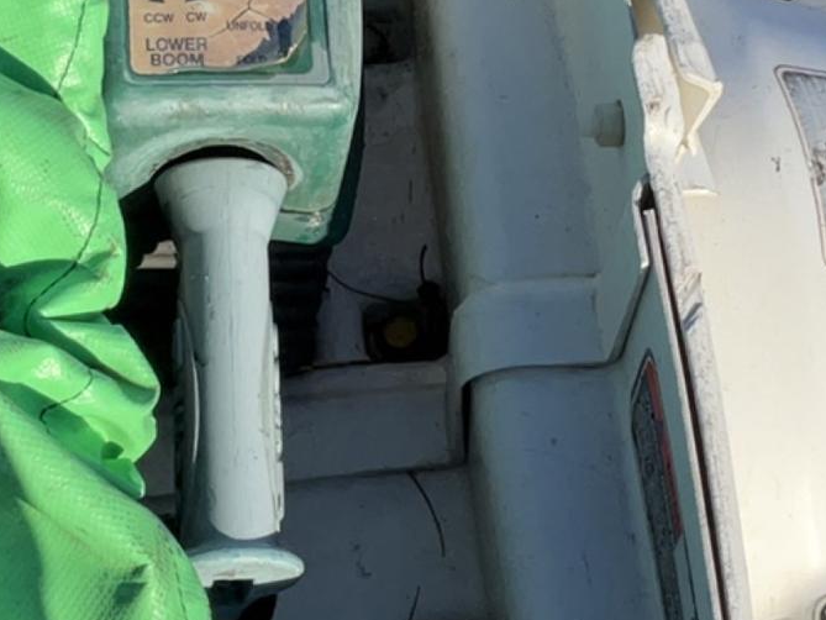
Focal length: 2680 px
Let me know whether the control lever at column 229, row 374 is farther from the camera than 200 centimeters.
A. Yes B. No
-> B
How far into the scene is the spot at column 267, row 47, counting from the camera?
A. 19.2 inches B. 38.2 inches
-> B
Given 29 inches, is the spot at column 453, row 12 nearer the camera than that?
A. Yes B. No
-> B
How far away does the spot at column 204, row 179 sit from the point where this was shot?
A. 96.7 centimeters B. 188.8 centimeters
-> A
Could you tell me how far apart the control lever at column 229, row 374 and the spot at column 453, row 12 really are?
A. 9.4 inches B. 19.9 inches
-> A
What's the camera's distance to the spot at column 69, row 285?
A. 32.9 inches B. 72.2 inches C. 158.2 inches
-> A
